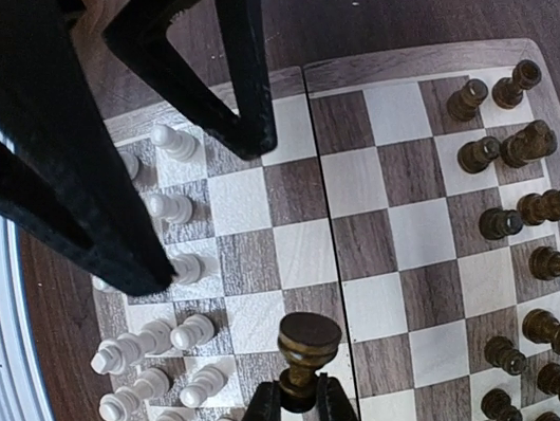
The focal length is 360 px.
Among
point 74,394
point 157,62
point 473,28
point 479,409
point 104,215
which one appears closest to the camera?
point 104,215

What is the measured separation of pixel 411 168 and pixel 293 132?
0.201ft

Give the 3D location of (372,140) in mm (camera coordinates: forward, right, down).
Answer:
(170, 45, -34)

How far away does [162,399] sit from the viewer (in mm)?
179

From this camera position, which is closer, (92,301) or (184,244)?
(184,244)

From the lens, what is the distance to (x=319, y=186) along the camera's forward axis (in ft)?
0.564

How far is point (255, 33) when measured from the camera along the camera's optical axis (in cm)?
9.9

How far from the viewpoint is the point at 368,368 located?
0.160m

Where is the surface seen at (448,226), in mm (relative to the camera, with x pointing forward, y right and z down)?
(160, 81, 8)

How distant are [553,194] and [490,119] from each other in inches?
2.15

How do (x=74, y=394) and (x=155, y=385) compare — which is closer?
(x=155, y=385)

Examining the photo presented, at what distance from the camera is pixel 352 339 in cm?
16.3

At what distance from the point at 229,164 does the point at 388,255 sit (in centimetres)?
9.1

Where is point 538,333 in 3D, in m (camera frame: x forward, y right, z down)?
(0.135, 0.124, 0.060)

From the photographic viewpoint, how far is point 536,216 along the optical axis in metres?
0.139

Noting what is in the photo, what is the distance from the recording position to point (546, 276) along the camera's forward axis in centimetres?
13.8

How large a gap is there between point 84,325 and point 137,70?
186 mm

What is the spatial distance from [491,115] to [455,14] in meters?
0.086

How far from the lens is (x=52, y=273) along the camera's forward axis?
0.226 metres

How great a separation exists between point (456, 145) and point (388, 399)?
13.2 centimetres

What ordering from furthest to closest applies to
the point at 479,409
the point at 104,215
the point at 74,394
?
the point at 74,394 > the point at 479,409 > the point at 104,215

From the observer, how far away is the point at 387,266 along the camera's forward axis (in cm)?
16.3

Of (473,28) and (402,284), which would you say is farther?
(473,28)
